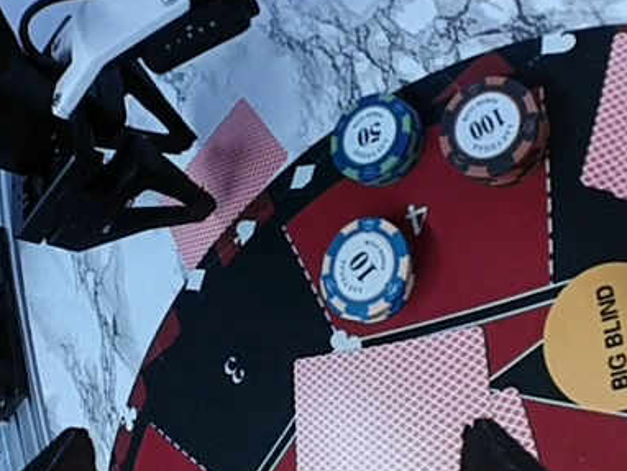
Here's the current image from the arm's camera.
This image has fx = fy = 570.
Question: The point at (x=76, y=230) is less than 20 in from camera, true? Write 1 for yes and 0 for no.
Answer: 1

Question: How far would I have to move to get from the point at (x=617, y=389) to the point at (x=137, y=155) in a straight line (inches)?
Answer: 8.1 in

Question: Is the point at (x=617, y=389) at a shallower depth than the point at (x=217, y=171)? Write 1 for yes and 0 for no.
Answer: 1

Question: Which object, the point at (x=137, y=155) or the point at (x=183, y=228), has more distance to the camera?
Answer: The point at (x=183, y=228)

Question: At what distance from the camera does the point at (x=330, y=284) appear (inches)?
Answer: 9.1 in

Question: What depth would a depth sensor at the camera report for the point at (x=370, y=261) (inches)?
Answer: 8.8 in

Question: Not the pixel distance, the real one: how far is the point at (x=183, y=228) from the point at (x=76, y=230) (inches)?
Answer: 3.5 in

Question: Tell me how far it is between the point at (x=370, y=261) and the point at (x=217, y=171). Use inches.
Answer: 5.2 in

